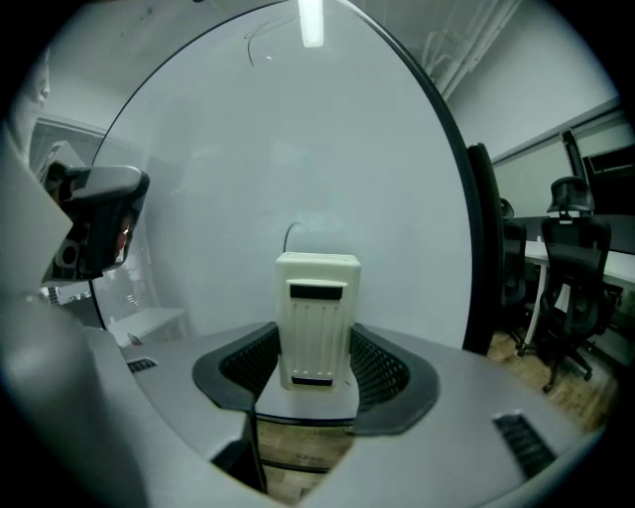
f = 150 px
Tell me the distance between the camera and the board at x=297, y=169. 4.8 inches.
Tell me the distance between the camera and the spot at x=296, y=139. 4.7 inches.
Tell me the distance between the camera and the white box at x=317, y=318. 3.7 inches.
